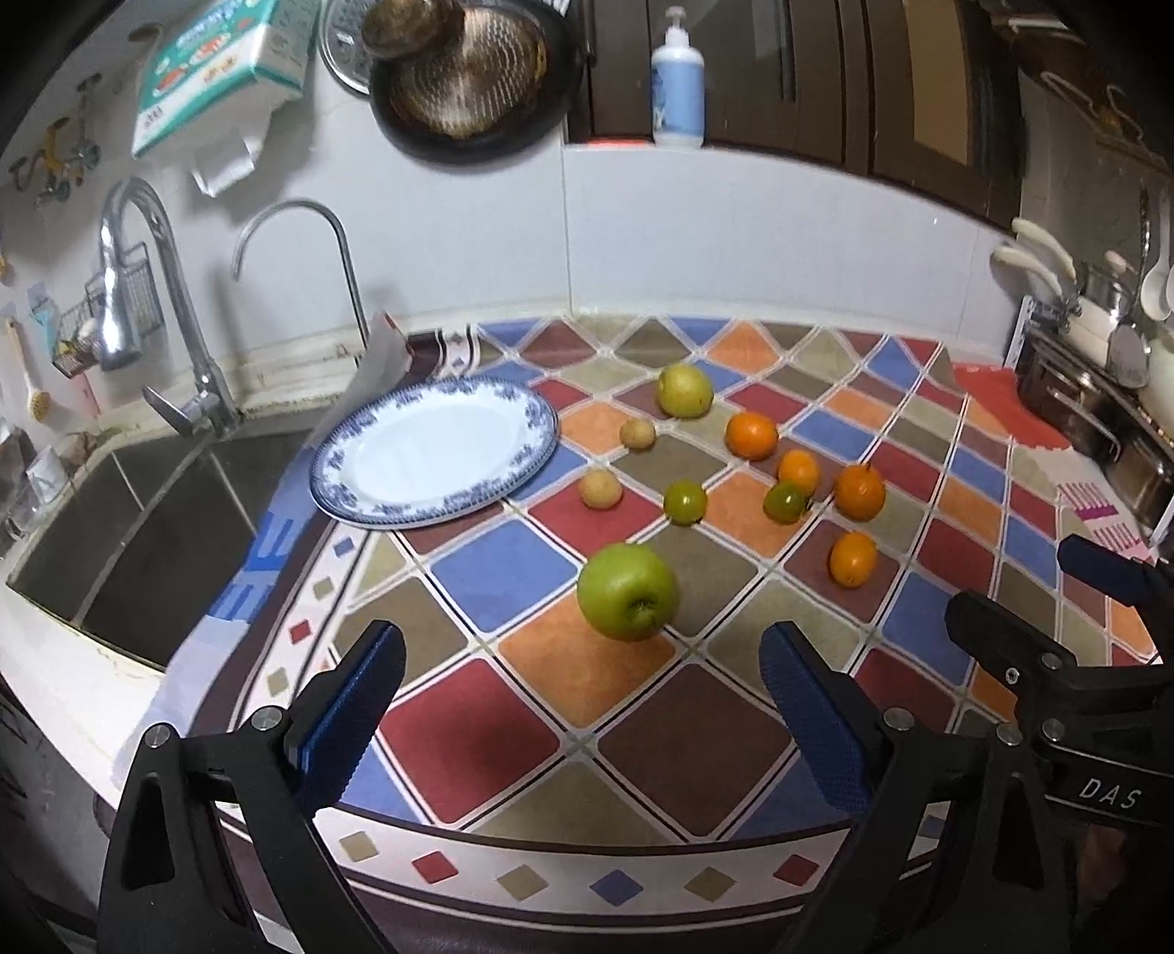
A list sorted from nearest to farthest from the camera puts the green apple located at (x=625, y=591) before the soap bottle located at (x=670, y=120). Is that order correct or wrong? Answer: correct
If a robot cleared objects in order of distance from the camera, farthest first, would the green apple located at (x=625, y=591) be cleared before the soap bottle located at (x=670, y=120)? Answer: no
